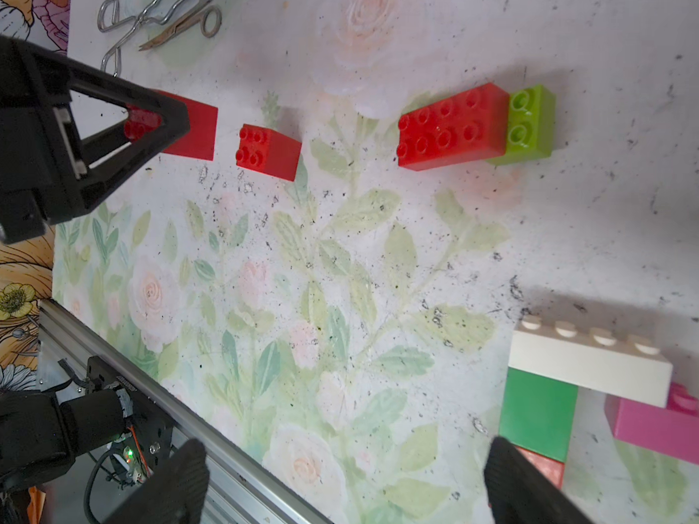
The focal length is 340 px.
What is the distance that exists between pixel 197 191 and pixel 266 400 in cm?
21.5

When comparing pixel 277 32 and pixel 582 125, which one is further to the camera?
pixel 277 32

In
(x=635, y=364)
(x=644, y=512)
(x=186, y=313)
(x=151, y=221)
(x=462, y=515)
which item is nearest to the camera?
(x=635, y=364)

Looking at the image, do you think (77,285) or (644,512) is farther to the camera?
(77,285)

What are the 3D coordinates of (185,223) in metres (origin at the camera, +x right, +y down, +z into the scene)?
(-0.184, -0.040, 0.372)

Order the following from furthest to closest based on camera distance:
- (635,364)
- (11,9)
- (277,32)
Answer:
(11,9) → (277,32) → (635,364)

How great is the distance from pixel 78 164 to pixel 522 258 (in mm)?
235

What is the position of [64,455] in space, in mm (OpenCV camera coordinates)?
(-296, 186, 342)

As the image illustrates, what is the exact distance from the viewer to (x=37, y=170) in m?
0.128

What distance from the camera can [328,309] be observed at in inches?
10.93

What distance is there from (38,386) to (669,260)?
890mm

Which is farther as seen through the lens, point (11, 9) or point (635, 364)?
point (11, 9)

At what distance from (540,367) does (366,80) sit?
21.3 centimetres

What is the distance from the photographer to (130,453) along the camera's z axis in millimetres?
429

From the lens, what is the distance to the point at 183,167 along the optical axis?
37.2 cm

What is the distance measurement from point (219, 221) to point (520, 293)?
281 millimetres

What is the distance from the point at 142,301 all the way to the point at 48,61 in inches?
13.62

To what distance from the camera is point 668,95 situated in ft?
0.554

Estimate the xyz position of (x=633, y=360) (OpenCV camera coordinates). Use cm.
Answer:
(12.9, 4.1, 15.3)

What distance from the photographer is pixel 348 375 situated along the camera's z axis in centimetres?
26.9

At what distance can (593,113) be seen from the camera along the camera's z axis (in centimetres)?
18.5

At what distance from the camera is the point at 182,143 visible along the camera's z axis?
0.704 feet

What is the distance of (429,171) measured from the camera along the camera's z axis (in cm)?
23.1
